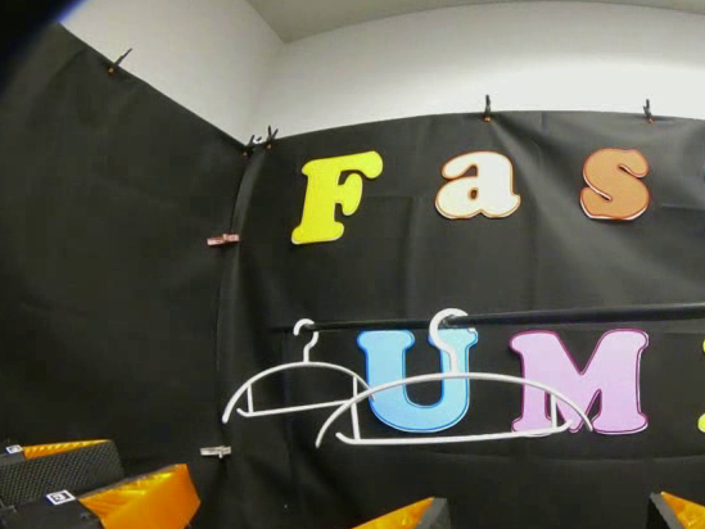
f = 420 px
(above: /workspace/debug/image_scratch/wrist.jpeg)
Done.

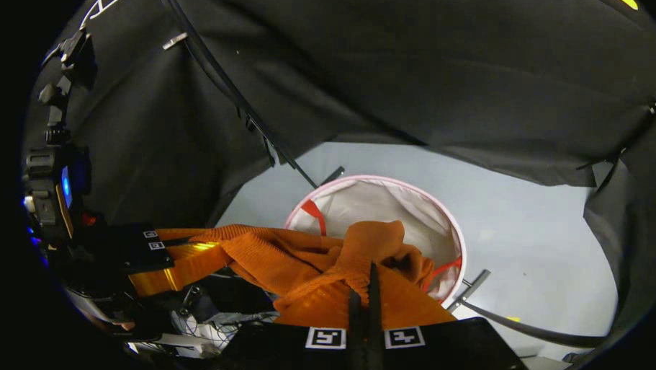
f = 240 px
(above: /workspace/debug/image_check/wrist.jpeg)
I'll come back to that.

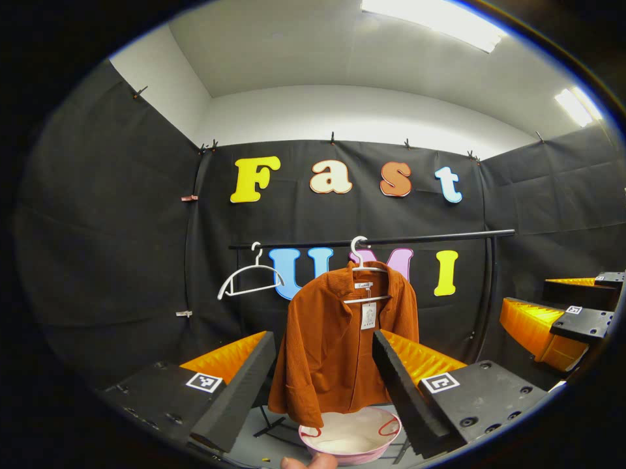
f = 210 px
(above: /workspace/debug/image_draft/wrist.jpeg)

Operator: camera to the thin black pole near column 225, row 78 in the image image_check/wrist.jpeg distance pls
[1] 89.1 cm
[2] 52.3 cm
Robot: [2] 52.3 cm
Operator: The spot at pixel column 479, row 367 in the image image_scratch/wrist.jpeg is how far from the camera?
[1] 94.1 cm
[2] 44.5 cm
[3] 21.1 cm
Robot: [1] 94.1 cm
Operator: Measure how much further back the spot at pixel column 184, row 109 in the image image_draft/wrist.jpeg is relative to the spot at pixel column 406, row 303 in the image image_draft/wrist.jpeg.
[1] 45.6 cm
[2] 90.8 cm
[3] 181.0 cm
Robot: [2] 90.8 cm
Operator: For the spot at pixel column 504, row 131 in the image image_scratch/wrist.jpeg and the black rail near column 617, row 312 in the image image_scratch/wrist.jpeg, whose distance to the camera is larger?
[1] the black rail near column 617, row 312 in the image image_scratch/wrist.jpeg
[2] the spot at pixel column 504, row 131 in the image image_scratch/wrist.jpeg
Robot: [2] the spot at pixel column 504, row 131 in the image image_scratch/wrist.jpeg
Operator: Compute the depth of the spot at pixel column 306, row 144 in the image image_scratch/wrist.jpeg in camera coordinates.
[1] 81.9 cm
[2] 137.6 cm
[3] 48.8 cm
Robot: [2] 137.6 cm
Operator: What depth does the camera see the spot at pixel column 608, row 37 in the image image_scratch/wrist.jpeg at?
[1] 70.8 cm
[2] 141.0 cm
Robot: [2] 141.0 cm
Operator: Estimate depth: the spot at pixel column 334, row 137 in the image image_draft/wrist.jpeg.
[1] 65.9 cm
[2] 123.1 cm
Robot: [2] 123.1 cm
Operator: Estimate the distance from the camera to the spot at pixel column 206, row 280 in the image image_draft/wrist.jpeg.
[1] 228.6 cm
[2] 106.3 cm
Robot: [2] 106.3 cm
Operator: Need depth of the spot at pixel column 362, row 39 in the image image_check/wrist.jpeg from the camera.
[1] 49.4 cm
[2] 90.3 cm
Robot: [1] 49.4 cm
